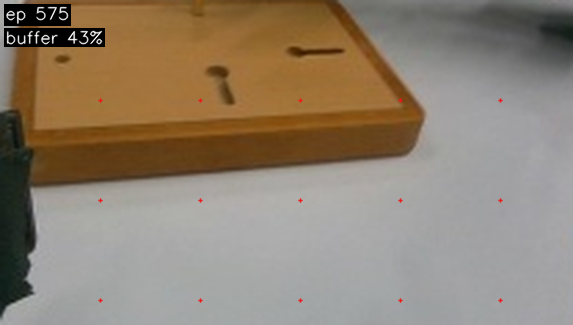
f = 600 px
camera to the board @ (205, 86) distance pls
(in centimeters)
about 25.5 cm
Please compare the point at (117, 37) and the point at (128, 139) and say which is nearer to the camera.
the point at (128, 139)
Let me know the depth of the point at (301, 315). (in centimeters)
about 19.9 cm
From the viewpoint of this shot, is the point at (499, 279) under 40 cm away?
yep
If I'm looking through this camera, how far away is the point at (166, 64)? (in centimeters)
about 26.4 cm
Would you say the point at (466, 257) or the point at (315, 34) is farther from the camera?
the point at (315, 34)
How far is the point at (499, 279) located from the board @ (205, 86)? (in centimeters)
about 13.9 cm
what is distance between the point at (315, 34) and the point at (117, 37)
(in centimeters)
about 9.9 cm
